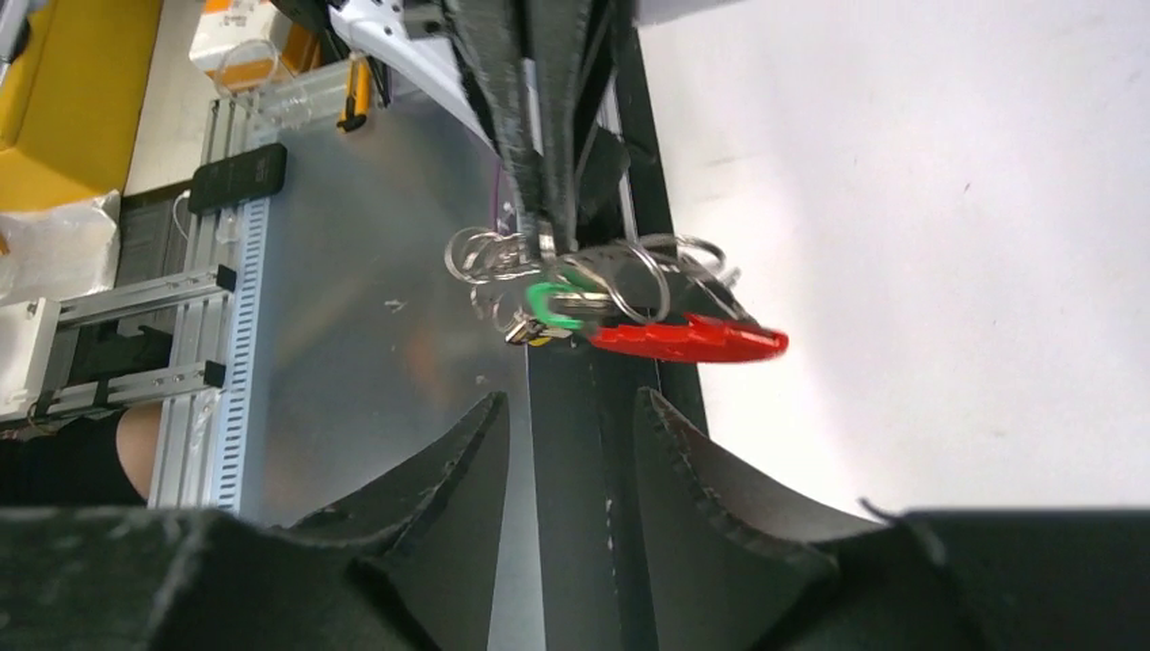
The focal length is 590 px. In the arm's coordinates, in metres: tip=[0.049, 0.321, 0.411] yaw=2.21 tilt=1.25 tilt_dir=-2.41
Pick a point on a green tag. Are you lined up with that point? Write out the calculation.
Green tag: at (549, 301)
Where the gripper would land, going straight down: (688, 504)
Error right in the picture: about -0.013 m
Error up in the picture: about 0.038 m
Picture right, in the arm's axes = (cos(yaw), sin(yaw)) = (cos(2.21), sin(2.21)) = (-0.597, 0.803)
Picture up, in the arm's axes = (-sin(yaw), cos(yaw)) = (-0.803, -0.597)
Move = error right * picture right + error up * picture up = -0.013 * (-0.597, 0.803) + 0.038 * (-0.803, -0.597) = (-0.023, -0.033) m
Target = tip + move = (0.049, 0.321) + (-0.023, -0.033) = (0.026, 0.288) m
Distance to move = sqrt((-0.023)^2 + (-0.033)^2) = 0.040 m
Lined up (within 0.02 m)? 0.040 >= 0.02, so no
